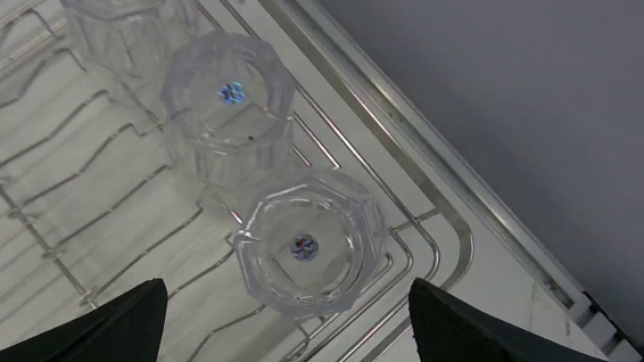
The gap between the jaw tips and the rack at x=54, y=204 is about 23.7 centimeters.
